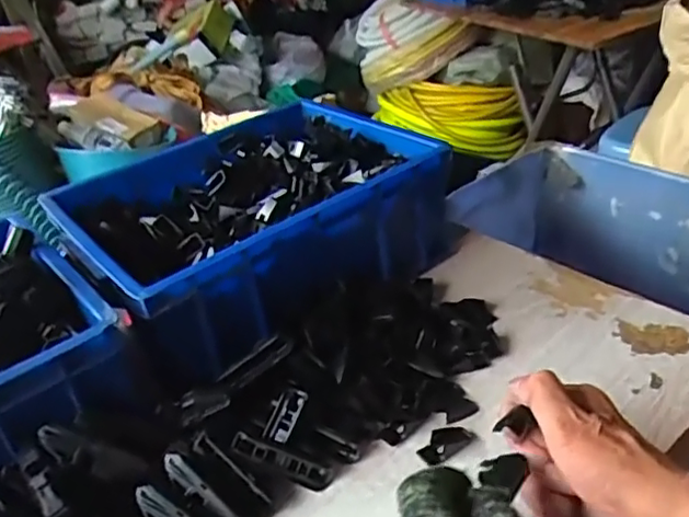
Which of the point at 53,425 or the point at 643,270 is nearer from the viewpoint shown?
the point at 53,425

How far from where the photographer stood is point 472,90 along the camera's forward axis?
1988mm

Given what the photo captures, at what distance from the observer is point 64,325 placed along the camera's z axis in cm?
49.0

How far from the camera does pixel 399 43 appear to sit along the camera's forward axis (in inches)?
79.77

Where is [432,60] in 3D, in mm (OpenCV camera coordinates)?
(260, -586, 1941)

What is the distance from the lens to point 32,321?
48.0cm

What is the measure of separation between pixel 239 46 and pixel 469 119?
0.868 metres

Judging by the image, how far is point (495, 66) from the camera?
184.6cm

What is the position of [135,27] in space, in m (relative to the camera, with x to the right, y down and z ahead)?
(-0.759, -0.837, 2.377)

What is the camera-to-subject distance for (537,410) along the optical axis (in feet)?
1.289

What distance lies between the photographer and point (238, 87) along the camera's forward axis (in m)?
2.269

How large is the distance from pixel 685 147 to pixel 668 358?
70.1 cm

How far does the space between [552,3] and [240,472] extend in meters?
1.299

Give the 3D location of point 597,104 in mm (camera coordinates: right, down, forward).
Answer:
(800, -486, 2068)

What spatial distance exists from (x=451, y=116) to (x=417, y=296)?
1528 millimetres

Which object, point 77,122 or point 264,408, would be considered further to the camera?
point 77,122

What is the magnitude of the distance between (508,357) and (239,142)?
37.6 centimetres

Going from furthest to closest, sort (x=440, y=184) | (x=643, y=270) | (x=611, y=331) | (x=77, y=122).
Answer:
1. (x=77, y=122)
2. (x=643, y=270)
3. (x=440, y=184)
4. (x=611, y=331)

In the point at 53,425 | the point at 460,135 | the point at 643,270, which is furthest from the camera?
the point at 460,135

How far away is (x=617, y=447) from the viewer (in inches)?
14.37

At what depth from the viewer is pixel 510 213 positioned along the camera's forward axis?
0.989 metres

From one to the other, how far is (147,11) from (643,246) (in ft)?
6.695

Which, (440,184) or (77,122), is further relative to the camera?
(77,122)
